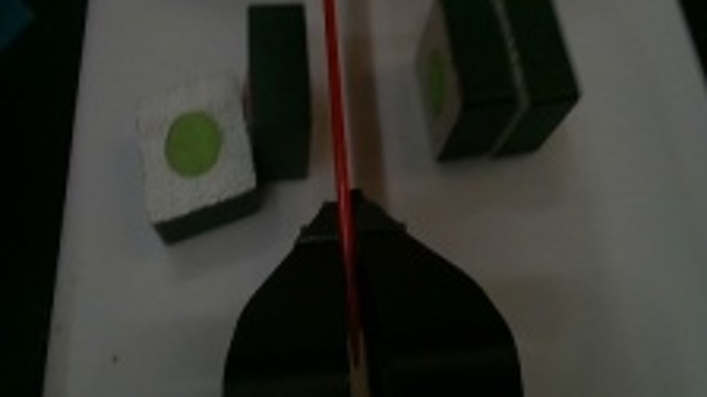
How wide does the hand have to open to take the slice at pixel column 276, row 77? Give it in cm. No need to be exact.
2 cm.
Tell me the distance from the viewpoint to the slice at pixel column 276, row 77. Give it in cm. No need to be exact.
15 cm.
Guess how far the double block at pixel column 500, row 70 is from the lens. Give it in cm. No need to be exact.
16 cm.
Estimate how far the double block at pixel column 500, row 70 lies from the slice at pixel column 276, row 77 in the physical scene. Give it in cm. No need to be exact.
7 cm.
